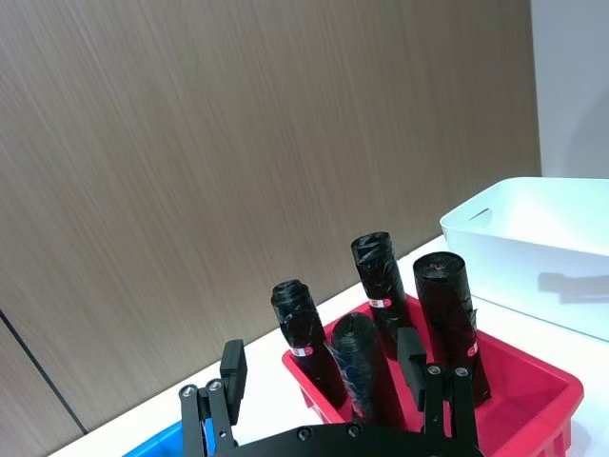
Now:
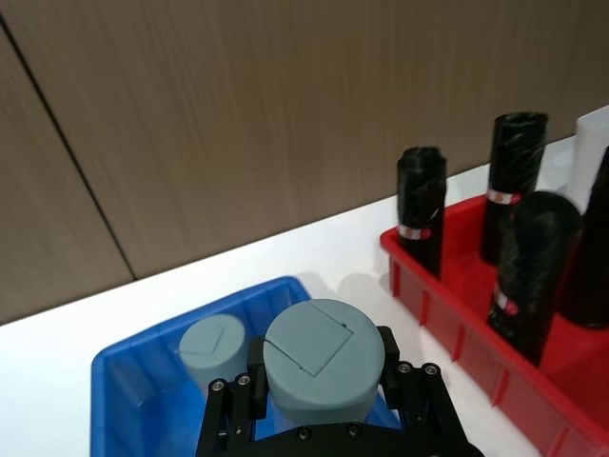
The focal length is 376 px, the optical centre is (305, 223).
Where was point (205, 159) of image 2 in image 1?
[136, 310]
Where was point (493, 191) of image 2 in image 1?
[369, 299]
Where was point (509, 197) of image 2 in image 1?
[381, 302]
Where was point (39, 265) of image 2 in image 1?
out of view
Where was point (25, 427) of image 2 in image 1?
out of view
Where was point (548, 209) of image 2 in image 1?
[350, 331]
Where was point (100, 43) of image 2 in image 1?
[34, 240]
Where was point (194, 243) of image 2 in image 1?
[138, 385]
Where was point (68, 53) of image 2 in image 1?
[9, 254]
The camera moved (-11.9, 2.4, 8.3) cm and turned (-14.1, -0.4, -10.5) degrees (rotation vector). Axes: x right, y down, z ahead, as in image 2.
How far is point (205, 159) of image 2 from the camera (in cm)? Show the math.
Match in image 1: (136, 310)
Lens distortion: small
Without the rotation = (136, 310) rotated by (14.1, 0.4, 10.5) degrees = (137, 185)
Parallax in x = 137 - 205 = -68 px
Pixels from centre = 137 - 305 = -168 px
Depth = (focal length * move right - pixels from centre * move ahead) / parallax = (376 * (-11.9) - (-168) * 8.3) / (-68) = (-4474.4 - (-1394.4)) / (-68) = -3080 / (-68) = 45.3 cm
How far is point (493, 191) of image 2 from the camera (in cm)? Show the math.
Match in image 1: (369, 299)
Lens distortion: small
Without the rotation = (369, 299) rotated by (14.1, 0.4, 10.5) degrees = (364, 216)
Parallax in x = 364 - 493 = -129 px
Pixels from centre = 364 - 305 = 59 px
Depth = (focal length * move right - pixels from centre * move ahead) / parallax = (376 * (-11.9) - 59 * 8.3) / (-129) = (-4474.4 - 489.7) / (-129) = -4964.1 / (-129) = 38.5 cm
